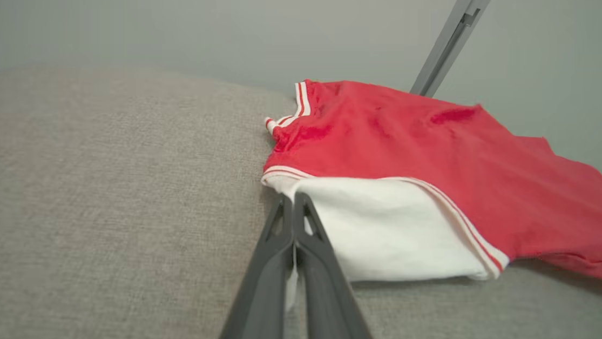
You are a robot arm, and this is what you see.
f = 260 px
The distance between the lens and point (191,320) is 11.1 cm.
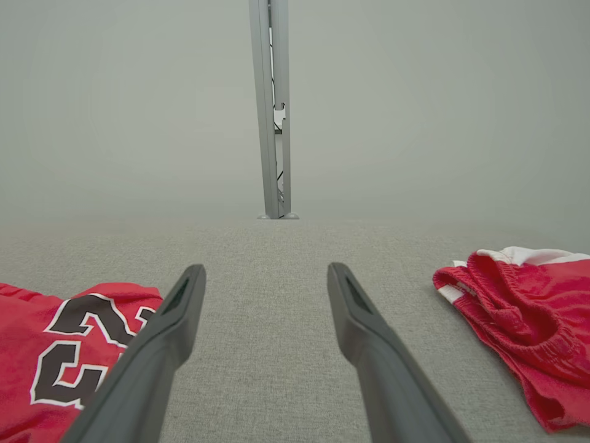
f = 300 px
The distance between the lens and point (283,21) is 62.8 cm.
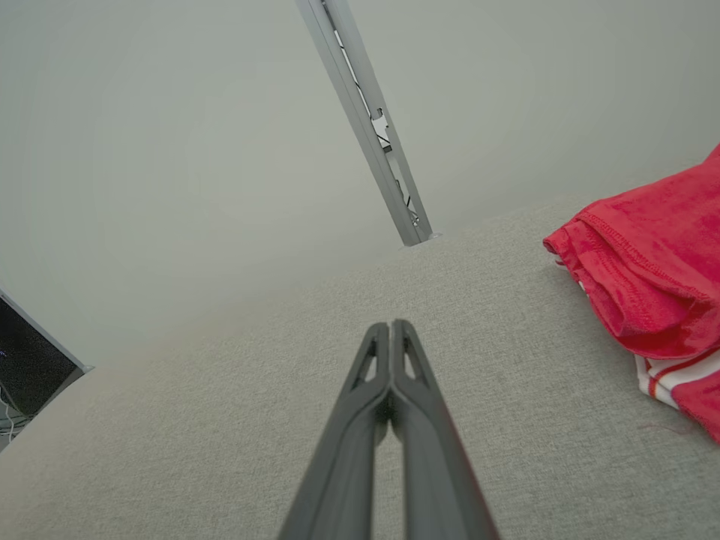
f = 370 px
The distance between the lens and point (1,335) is 146.9 cm.
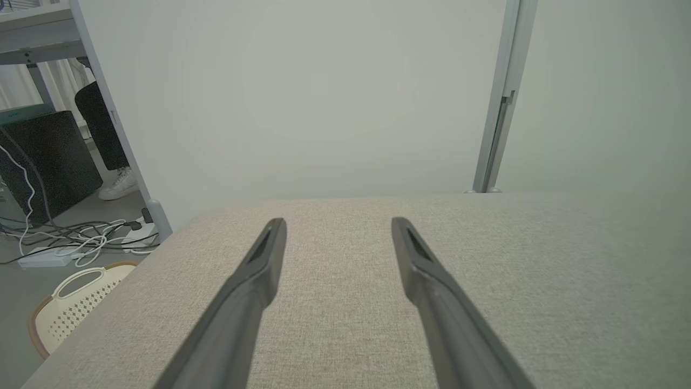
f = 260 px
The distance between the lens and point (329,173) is 74.9 cm.
